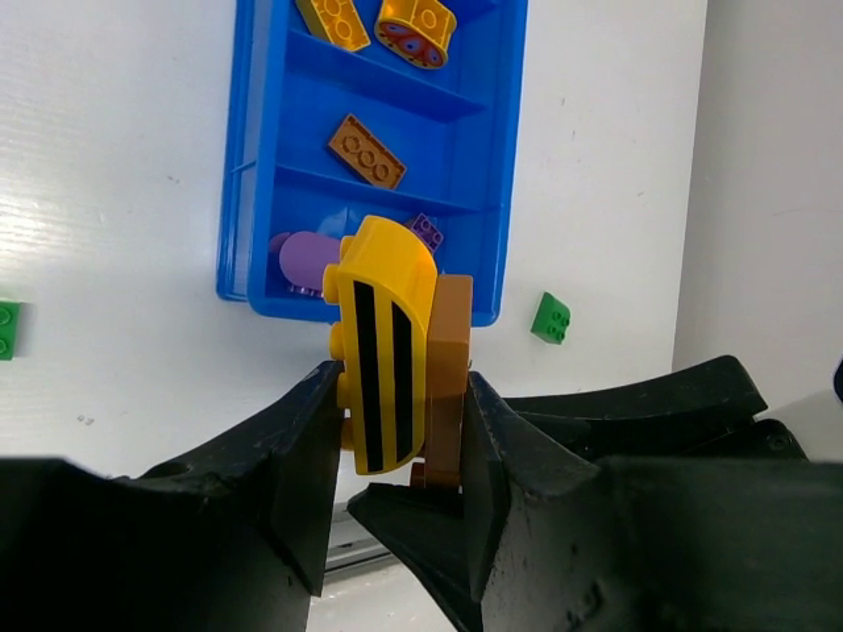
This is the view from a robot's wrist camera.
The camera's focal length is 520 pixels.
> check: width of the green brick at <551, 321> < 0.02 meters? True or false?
false
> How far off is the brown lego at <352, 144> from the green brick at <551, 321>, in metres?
roughly 0.278 meters
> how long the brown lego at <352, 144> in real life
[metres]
roughly 0.064 meters
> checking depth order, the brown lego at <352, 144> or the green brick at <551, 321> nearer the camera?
the brown lego
